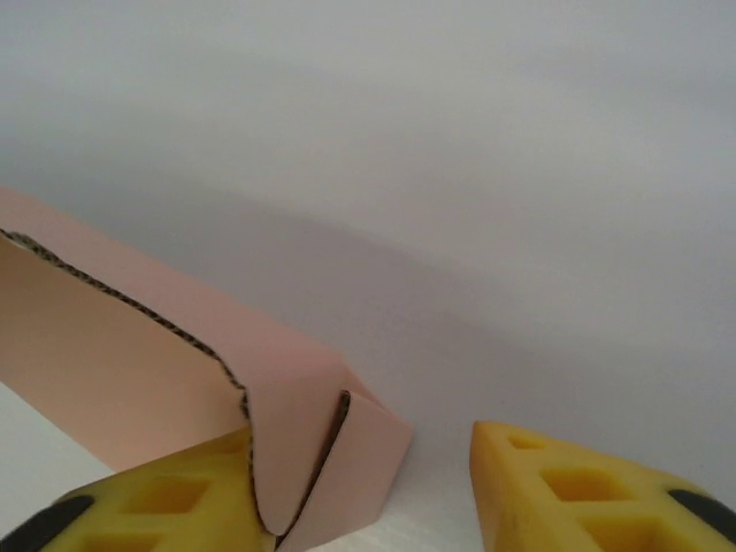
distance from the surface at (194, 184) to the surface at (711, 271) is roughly 27.5 centimeters
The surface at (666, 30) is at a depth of 26.7 centimeters.
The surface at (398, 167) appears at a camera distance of 25.3 centimeters.
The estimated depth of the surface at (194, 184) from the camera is 27.5 centimeters.
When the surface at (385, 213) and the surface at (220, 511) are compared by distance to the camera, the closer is the surface at (220, 511).
